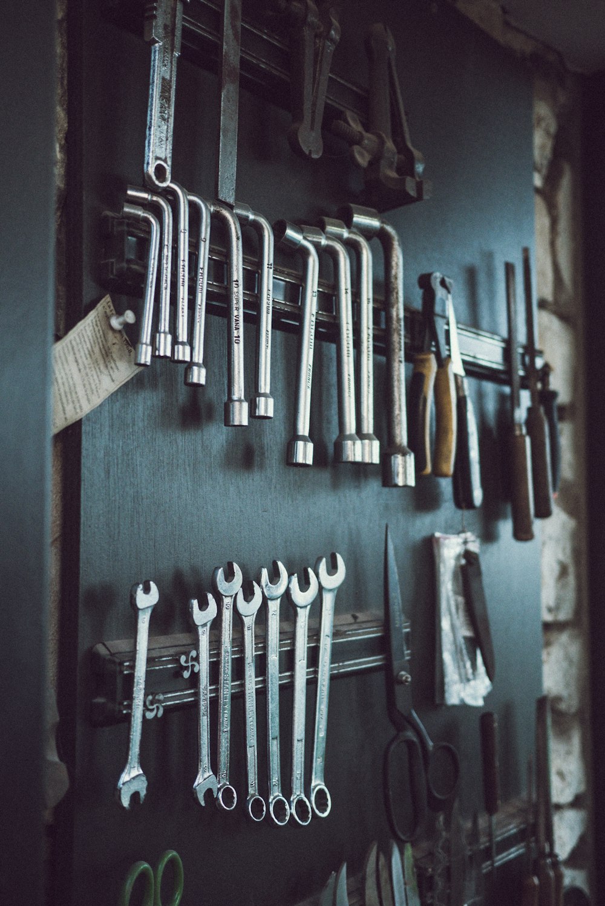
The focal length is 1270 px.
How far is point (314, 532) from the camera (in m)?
0.971
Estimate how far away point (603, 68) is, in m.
1.349
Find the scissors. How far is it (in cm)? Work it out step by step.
Pixel: (409, 726)
Opposite edges: (387, 526), (417, 833)
Apparent span = √((417 − 387)² + (833 − 526)²) = 308 px
Actual span ≈ 24.2 cm
Distance = focal length × actual span / apparent span = 1270 × 24.2 / 308 = 99.8 cm
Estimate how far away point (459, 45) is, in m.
1.154
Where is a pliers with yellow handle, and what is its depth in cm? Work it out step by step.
Pixel: (434, 388)
Opposite edges: (434, 271), (434, 474)
Apparent span = 474 − 271 = 203 px
Actual span ≈ 16.4 cm
Distance = focal length × actual span / apparent span = 1270 × 16.4 / 203 = 102.6 cm
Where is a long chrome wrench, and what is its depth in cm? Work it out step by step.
Pixel: (323, 679)
Opposite edges: (318, 815), (333, 553)
Apparent span = √((333 − 318)² + (815 − 553)²) = 262 px
Actual span ≈ 19.1 cm
Distance = focal length × actual span / apparent span = 1270 × 19.1 / 262 = 92.6 cm
